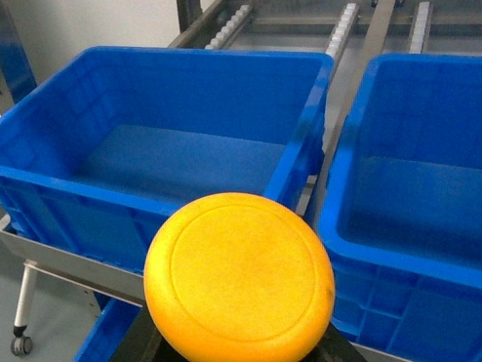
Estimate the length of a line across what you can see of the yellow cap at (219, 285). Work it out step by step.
Real span ≈ 3.6 cm
Edge pixels: (144, 285), (333, 285)
Span in pixels = 333 - 144 = 189 px
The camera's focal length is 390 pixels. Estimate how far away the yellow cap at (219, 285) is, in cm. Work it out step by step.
Depth = focal length · real span / span in pixels = 390 · 3.6 / 189 = 7.4 cm
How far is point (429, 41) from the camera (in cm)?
95.9
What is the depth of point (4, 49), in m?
0.576
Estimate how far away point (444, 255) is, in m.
0.469
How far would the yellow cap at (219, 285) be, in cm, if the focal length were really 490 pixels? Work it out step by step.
Depth = focal length · real span / span in pixels = 490 · 3.6 / 189 = 9.3 cm
